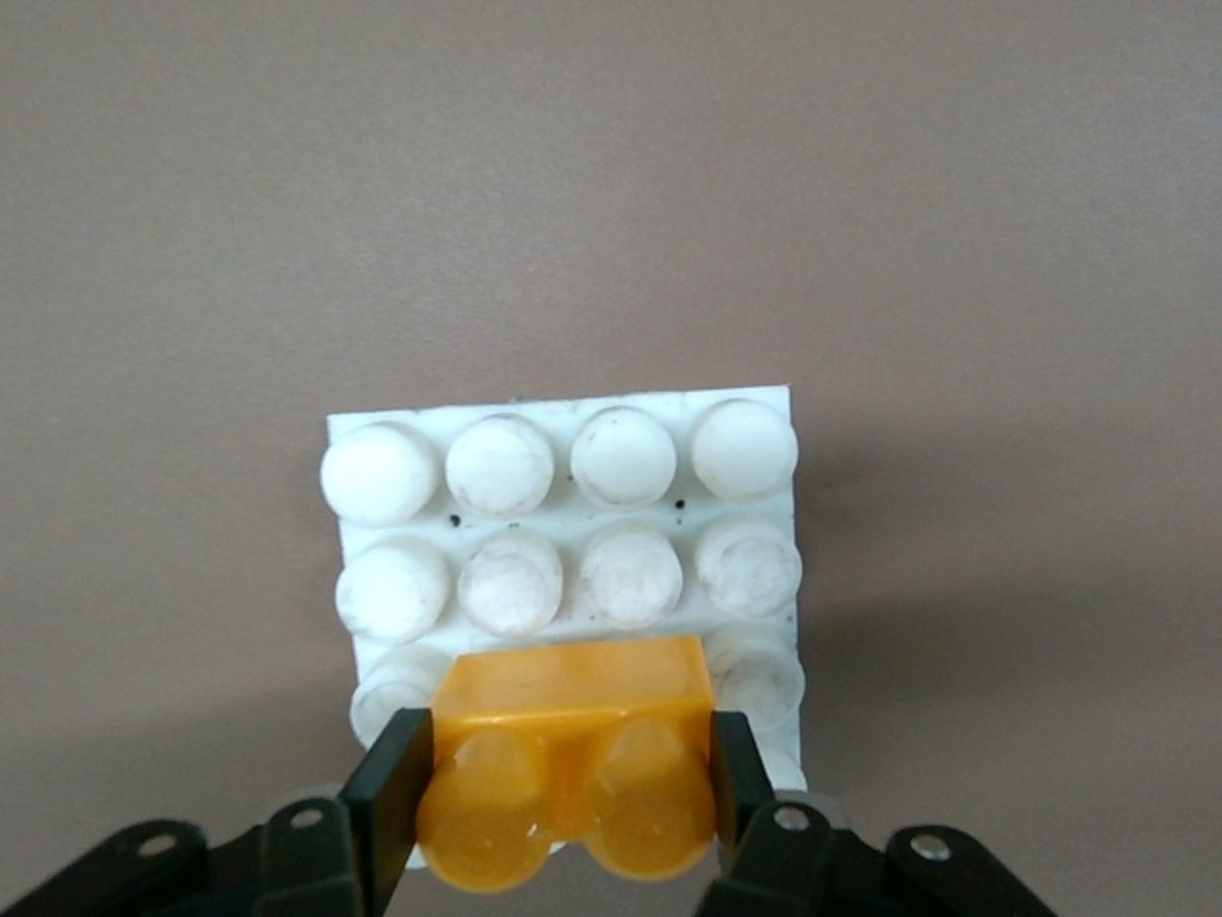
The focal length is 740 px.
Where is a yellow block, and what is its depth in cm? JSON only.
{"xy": [569, 740], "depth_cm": 15.1}
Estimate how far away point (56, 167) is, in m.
0.195
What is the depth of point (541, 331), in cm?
20.7
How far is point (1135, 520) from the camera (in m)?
0.221
